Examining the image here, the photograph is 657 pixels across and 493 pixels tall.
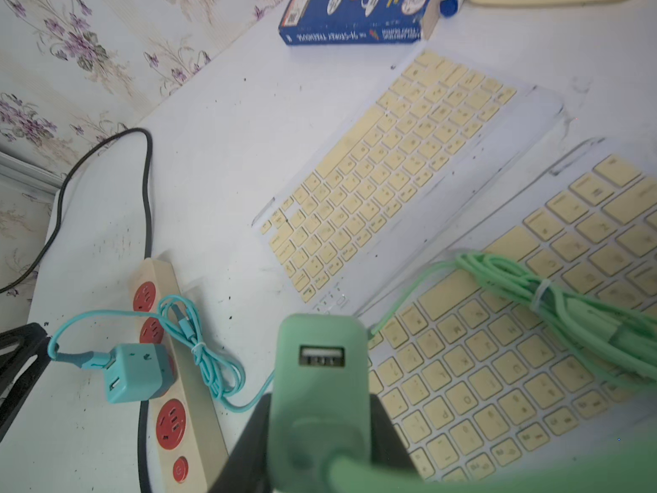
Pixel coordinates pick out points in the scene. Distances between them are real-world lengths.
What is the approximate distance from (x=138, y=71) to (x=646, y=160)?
27.54 inches

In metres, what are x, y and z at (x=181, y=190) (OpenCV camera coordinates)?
(-0.217, -0.077, 0.405)

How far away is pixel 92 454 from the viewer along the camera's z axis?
1.059 ft

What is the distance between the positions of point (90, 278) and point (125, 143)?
10.21 inches

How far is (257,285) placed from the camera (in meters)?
0.29

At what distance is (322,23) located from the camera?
0.33 m

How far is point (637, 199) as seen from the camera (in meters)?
0.18

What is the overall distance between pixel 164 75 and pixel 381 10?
451 mm

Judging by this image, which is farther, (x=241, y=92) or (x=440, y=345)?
(x=241, y=92)

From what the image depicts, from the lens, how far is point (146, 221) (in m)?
0.41

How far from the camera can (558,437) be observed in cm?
16.6

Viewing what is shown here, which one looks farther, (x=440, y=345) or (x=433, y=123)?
(x=433, y=123)

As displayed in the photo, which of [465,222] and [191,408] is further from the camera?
[191,408]

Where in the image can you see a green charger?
[319,371]

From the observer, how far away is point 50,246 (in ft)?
1.84

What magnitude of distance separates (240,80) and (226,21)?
0.16 m

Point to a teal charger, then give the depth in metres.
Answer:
[133,371], 0.233 metres

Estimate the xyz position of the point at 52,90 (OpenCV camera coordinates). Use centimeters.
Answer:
(-53.2, -27.9, 51.3)

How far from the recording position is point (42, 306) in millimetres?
498
